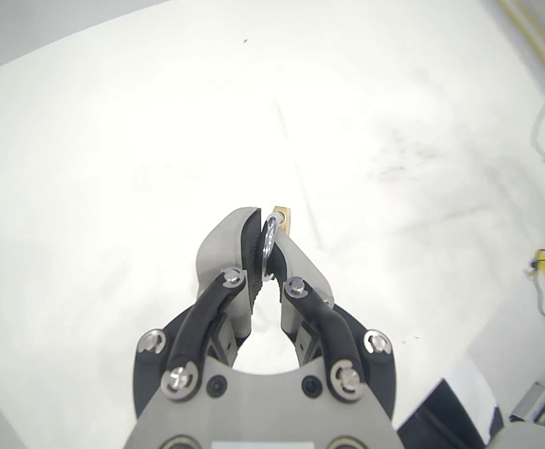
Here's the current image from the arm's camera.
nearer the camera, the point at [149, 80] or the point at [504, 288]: the point at [149, 80]
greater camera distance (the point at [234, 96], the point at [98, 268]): the point at [234, 96]
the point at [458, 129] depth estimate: 34.0cm
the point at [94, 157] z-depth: 22.0cm
